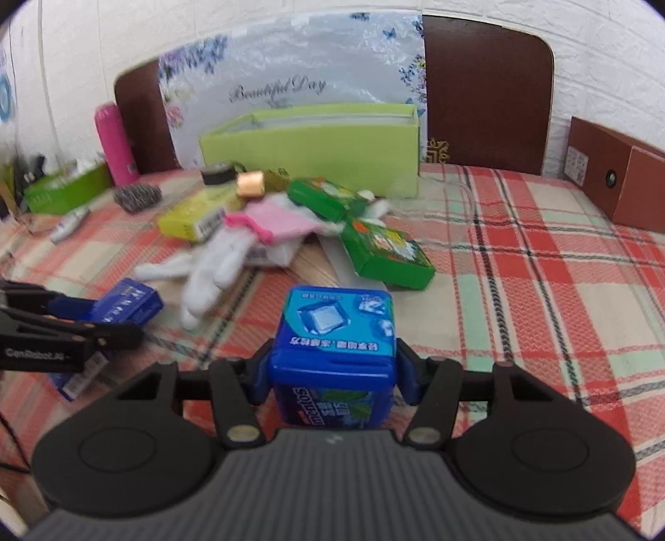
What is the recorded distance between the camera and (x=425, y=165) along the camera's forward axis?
43.3 centimetres

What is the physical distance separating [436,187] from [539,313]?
0.224m

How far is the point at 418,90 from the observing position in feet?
1.313

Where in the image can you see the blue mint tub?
(333, 358)

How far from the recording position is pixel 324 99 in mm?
440

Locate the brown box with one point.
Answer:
[615,175]

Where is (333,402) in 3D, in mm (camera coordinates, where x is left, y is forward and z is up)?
(0, 110, -51)

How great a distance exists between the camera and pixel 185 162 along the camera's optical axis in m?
0.561

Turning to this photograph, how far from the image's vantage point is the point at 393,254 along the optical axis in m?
0.219

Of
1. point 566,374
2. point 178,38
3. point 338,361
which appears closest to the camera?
point 338,361

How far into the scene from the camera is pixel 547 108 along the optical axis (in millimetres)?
354

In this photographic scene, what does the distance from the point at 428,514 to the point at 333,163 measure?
34.7 cm

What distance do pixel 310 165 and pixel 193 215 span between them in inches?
5.84

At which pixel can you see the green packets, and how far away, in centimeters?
[387,254], 21.5 centimeters

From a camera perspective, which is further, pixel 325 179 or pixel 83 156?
pixel 83 156

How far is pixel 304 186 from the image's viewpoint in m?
0.286

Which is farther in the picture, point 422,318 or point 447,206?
point 447,206

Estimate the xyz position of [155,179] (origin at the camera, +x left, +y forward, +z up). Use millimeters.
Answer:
(359, 533, 181)

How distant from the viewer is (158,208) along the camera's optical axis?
410mm

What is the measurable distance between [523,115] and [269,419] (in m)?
0.516
